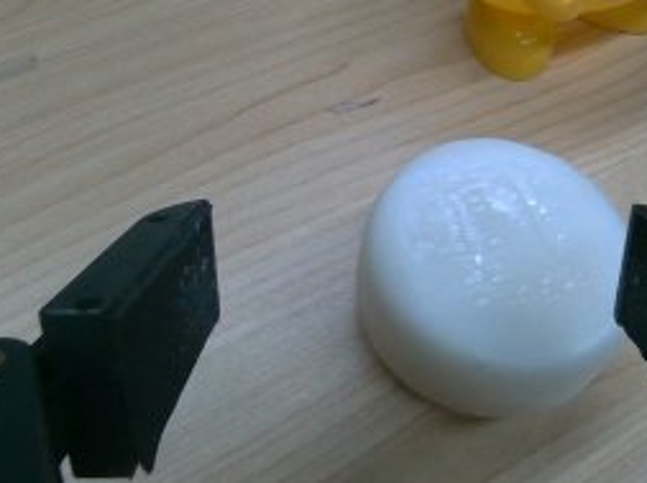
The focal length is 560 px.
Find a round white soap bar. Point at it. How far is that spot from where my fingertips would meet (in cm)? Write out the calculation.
Where the fingertips would meet: at (410, 241), depth ≈ 11.4 cm
Round white soap bar: at (497, 233), depth ≈ 12.4 cm
Ahead = object depth − fingertip depth = 12.4 − 11.4 = 1.0 cm
Right of the fingertips ≈ 2.0 cm
Down from the fingertips ≈ -0.1 cm
Straight-line distance = √(ahead² + right² + down²) = √(1.0² + 2.0² + (-0.1)²) = 2.2 cm
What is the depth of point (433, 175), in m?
0.13
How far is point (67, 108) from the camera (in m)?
0.19
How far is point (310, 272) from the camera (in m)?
0.16
